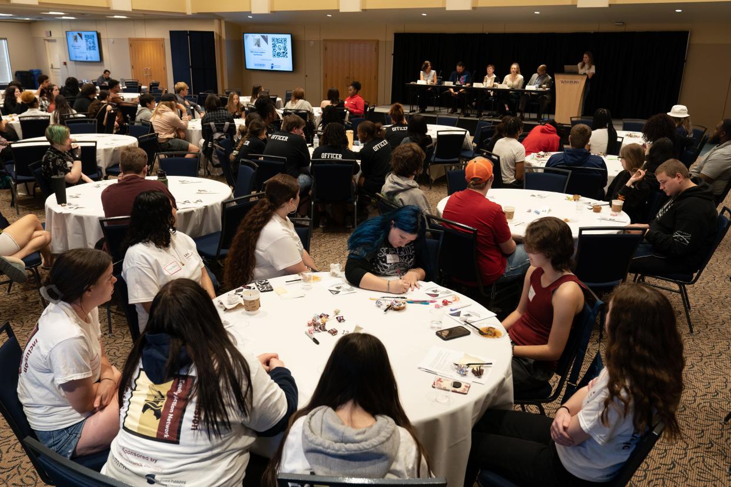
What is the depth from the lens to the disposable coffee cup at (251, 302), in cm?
282.0
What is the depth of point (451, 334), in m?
2.658
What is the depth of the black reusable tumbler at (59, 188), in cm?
477.7
